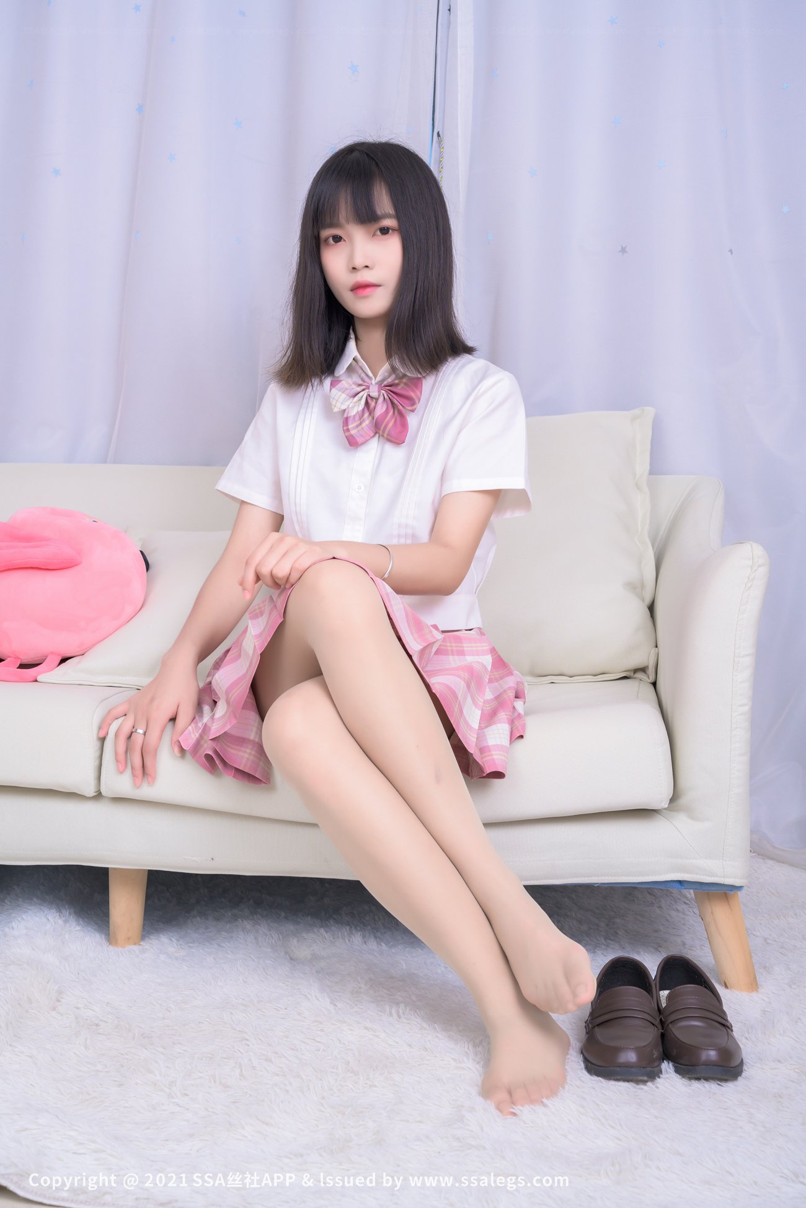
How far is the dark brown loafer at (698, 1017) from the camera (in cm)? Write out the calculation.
Edge pixels: (667, 955), (716, 1080)
Actual span ~ 16.4 cm
Apparent span = sqrt((716 - 667)**2 + (1080 - 955)**2) = 134 px
Focal length ~ 1410 px
Distance = focal length * actual span / apparent span = 1410 * 16.4 / 134 = 172.6 cm
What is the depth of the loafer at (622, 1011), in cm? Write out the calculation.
Edge pixels: (624, 956), (623, 1080)
Actual span ~ 15.3 cm
Apparent span = sqrt((624 - 623)**2 + (1080 - 956)**2) = 124 px
Distance = focal length * actual span / apparent span = 1410 * 15.3 / 124 = 174.0 cm
